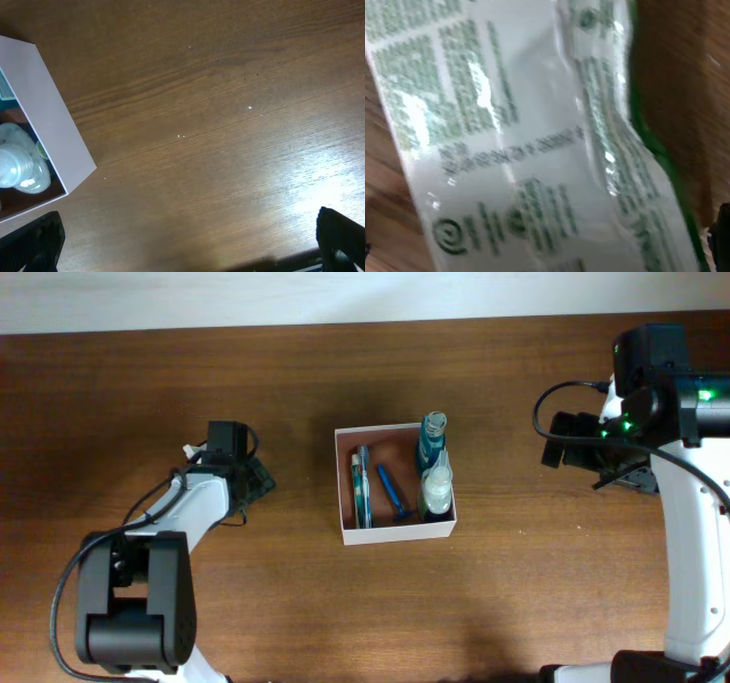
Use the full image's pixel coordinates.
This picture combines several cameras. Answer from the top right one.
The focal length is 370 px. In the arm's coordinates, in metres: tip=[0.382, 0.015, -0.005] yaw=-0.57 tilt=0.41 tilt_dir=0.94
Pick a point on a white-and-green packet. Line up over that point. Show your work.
White-and-green packet: pixel (517, 119)
Going straight down, the gripper lands at: (538, 225)
Offset right in the picture: about -0.004 m
Offset up in the picture: about 0.031 m
Picture right, in the arm's axes = (cos(yaw), sin(yaw)) = (cos(-0.57), sin(-0.57)) = (0.842, -0.540)
Picture up, in the arm's axes = (-sin(yaw), cos(yaw)) = (0.540, 0.842)
Move = offset right * picture right + offset up * picture up = -0.004 * (0.842, -0.540) + 0.031 * (0.540, 0.842) = (0.013, 0.028) m
Target = tip + move = (0.382, 0.015) + (0.013, 0.028) = (0.395, 0.043) m
Distance to move = sqrt(0.013^2 + 0.028^2) = 0.031 m
Lined up before moving (within 0.02 m)? 0.031 >= 0.02, so no
